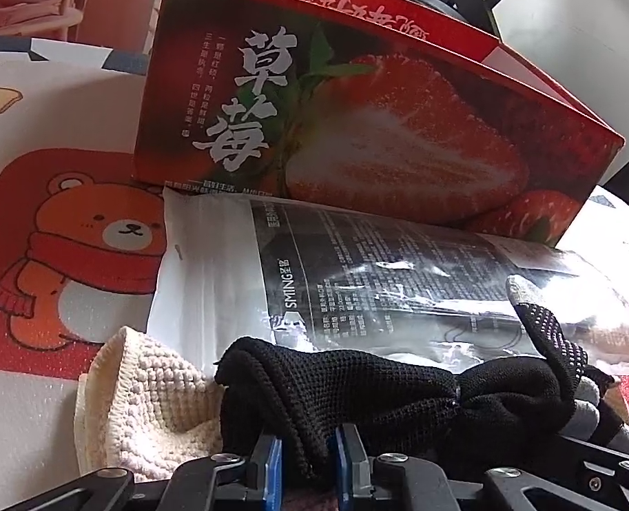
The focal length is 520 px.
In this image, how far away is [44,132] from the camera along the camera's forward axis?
316mm

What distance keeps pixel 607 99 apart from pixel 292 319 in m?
1.20

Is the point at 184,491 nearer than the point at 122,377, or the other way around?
the point at 184,491

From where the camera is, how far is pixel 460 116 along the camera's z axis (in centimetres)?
29.1

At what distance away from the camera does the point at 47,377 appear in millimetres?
184

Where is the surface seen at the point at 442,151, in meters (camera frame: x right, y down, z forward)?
(0.078, -0.065, 0.306)

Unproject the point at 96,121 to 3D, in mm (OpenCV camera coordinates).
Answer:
(-159, -102, 348)

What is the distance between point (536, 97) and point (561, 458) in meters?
0.22

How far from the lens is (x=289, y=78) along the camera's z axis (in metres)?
0.27

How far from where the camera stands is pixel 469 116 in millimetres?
292

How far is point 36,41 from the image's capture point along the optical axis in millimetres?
454

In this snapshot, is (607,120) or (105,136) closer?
(105,136)

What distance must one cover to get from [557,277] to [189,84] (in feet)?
0.78

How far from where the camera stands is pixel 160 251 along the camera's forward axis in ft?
0.86

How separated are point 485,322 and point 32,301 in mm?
211

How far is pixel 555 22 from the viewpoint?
3.704 feet

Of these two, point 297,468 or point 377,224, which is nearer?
point 297,468

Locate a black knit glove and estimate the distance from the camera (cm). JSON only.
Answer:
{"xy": [384, 392], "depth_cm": 15.7}

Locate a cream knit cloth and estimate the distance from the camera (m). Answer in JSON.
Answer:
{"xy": [151, 406], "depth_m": 0.147}
